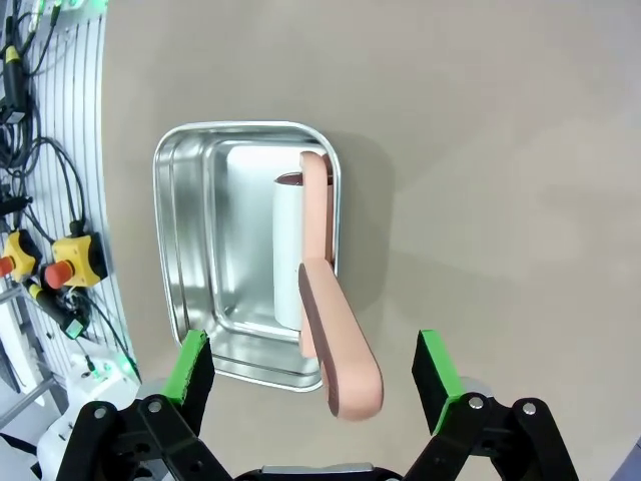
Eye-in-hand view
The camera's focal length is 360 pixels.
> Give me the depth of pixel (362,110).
About 9.2 inches.
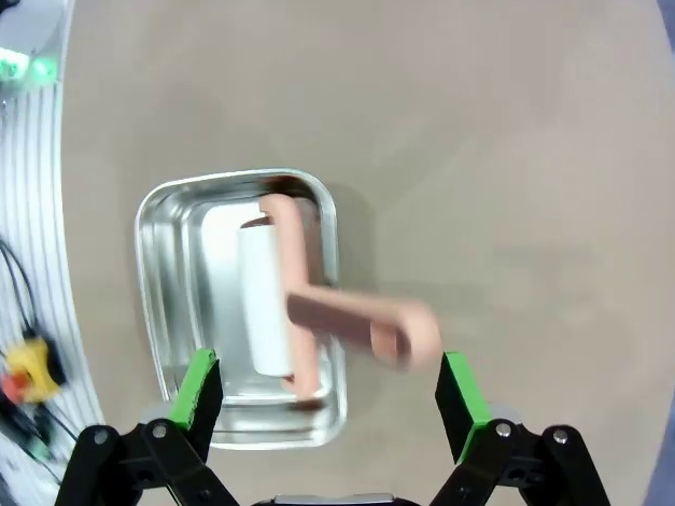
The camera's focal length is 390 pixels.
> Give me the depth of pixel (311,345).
About 9.2 inches.
